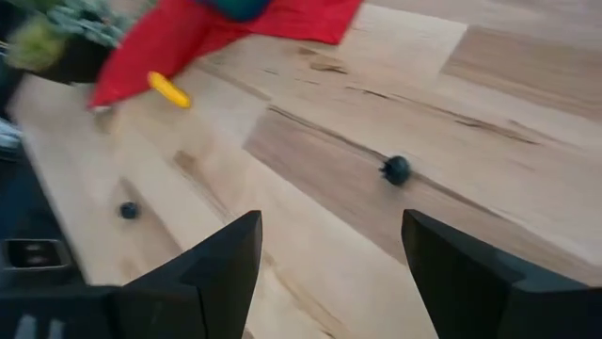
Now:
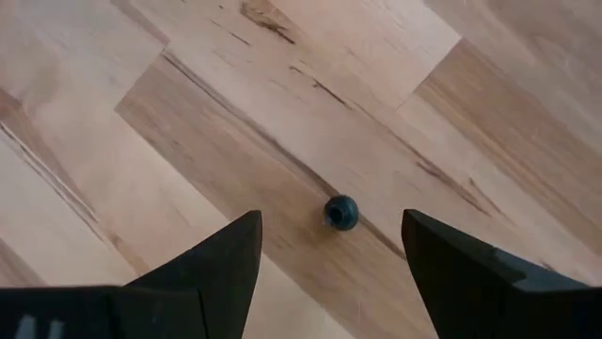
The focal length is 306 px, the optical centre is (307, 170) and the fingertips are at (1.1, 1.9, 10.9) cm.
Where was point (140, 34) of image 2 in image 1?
[255, 100]
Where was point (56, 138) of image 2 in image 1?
[212, 175]
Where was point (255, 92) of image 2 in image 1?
[325, 110]
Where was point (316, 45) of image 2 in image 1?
[362, 69]
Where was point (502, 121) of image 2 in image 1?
[528, 68]
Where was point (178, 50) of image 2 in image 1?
[276, 101]
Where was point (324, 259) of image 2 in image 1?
[390, 215]
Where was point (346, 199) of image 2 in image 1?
[398, 159]
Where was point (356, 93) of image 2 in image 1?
[395, 89]
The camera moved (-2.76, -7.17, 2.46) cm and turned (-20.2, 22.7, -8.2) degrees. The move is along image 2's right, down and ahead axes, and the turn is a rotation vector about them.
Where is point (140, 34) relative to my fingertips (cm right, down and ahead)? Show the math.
In image 1: (255, 100)
Lens distortion: small
With the camera's turn undone = (255, 100) rotated by (20.2, -22.7, 8.2) degrees = (112, -78)
Parallax in y = -78 - 34 = -112 px
Pixels from centre = -78 - 170 = -248 px
Depth = (focal length × move down - pixels from centre × move ahead) / parallax = (306 × (-7.17) - (-248) × 2.46) / (-112) = (-2194.02 - (-610.08)) / (-112) = -1583.94 / (-112) = 14.1 cm
Right of the camera = (x - centre x) × depth / focal length = (140 - 307) × 14.1 / 306 = -7.7 cm
Down from the camera = (y - centre y) × depth / focal length = (34 - 170) × 14.1 / 306 = -6.3 cm
Offset = (right, down, depth) - fingertips = (-7.7, -6.3, 14.1) - (1.1, 1.9, 10.9) = (-8.8, -8.2, 3.2) cm
Between the fingers? no
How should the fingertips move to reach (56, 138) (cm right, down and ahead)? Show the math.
In image 1: (212, 175)
Lens distortion: small
With the camera's turn undone = (212, 175) rotated by (20.2, -22.7, 8.2) degrees = (44, 18)
Parallax in y = 18 - 138 = -120 px
Pixels from centre = 18 - 170 = -152 px
Depth = (focal length × move down - pixels from centre × move ahead) / parallax = (306 × (-7.17) - (-152) × 2.46) / (-120) = (-2194.02 - (-373.92)) / (-120) = -1820.1 / (-120) = 15.2 cm
Right of the camera = (x - centre x) × depth / focal length = (56 - 307) × 15.2 / 306 = -12.5 cm
Down from the camera = (y - centre y) × depth / focal length = (138 - 170) × 15.2 / 306 = -1.6 cm
Offset = (right, down, depth) - fingertips = (-12.5, -1.6, 15.2) - (1.1, 1.9, 10.9) = (-13.6, -3.5, 4.3) cm
Between the fingers? no
